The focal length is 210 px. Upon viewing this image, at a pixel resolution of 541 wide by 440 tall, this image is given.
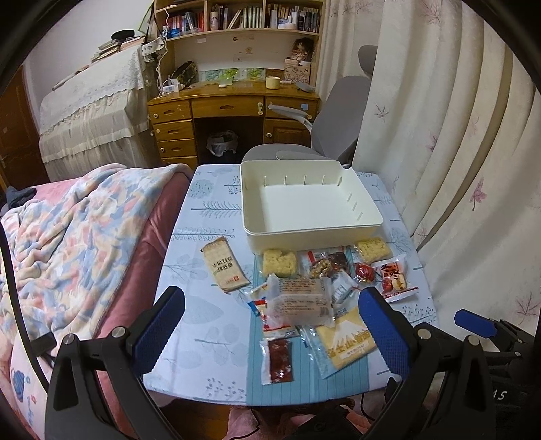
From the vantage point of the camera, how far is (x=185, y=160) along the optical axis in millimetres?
1448

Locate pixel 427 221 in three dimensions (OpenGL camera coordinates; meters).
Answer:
(0.402, 0.020, -0.418)

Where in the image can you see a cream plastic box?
[309,200]

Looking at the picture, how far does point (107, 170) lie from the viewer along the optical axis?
0.80 m

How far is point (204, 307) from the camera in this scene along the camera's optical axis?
0.37 metres

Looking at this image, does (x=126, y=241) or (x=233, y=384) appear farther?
(x=126, y=241)

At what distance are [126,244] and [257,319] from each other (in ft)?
1.63

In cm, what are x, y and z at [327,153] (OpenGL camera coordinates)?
(26.3, 34.5, -87.0)

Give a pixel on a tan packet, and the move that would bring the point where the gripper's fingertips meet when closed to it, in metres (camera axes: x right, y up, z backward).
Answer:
[224,264], offset (-0.092, -0.037, -0.286)

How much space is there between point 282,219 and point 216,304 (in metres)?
0.26

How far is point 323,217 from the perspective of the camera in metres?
0.52

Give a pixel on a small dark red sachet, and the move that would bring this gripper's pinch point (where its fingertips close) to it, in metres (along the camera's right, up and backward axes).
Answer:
(280, 360), offset (0.018, -0.188, -0.173)

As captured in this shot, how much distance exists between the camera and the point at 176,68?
1.21 m

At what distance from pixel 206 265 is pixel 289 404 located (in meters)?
0.33

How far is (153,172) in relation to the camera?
2.600 ft

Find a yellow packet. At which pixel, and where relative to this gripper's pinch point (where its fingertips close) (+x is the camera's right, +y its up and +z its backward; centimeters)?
(348,342), offset (14.1, -16.5, -18.0)

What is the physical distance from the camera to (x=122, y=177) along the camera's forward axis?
0.79 m

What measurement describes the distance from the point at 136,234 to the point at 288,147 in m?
0.89

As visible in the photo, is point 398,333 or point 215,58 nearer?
point 398,333

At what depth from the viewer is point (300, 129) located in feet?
4.12

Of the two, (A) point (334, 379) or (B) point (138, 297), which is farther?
(B) point (138, 297)

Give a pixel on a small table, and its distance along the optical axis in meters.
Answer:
[206,318], 0.355 meters

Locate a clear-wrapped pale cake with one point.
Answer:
(299, 300)
